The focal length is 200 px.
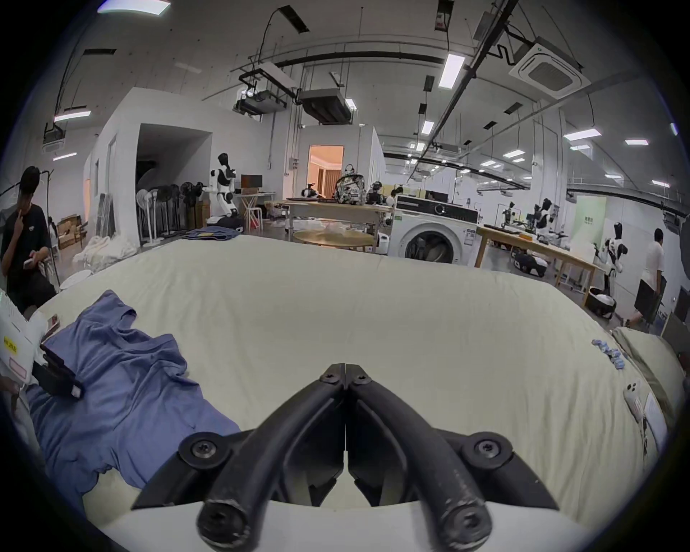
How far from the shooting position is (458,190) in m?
6.557

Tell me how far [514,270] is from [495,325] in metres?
4.134

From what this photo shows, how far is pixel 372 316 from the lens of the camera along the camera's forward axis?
1.398 feet

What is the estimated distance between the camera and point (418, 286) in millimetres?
591

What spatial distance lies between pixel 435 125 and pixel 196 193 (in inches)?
304.24

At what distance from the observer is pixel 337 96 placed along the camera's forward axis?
12.235ft

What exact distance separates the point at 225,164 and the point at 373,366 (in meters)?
4.025

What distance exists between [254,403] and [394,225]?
1280 mm

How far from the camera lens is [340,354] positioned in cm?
31.6

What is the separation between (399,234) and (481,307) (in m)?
0.907

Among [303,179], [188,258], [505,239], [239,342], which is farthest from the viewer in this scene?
[303,179]

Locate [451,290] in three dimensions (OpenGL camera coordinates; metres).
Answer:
(0.329, -0.045, -0.579)

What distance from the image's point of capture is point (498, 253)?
442.1cm

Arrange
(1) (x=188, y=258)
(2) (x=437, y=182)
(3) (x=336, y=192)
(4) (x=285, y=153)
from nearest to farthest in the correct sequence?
(1) (x=188, y=258)
(3) (x=336, y=192)
(4) (x=285, y=153)
(2) (x=437, y=182)

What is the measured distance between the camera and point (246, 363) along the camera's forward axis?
0.886 ft

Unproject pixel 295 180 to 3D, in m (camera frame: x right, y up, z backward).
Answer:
(-1.583, 3.062, -5.984)

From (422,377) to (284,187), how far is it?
6.251 meters

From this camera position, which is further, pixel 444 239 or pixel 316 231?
pixel 316 231

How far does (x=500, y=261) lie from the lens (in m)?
3.754

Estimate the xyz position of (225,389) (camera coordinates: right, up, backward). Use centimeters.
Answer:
(-16.3, -15.4, -22.0)

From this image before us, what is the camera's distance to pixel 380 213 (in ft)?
4.759

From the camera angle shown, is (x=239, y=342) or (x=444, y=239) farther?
(x=444, y=239)
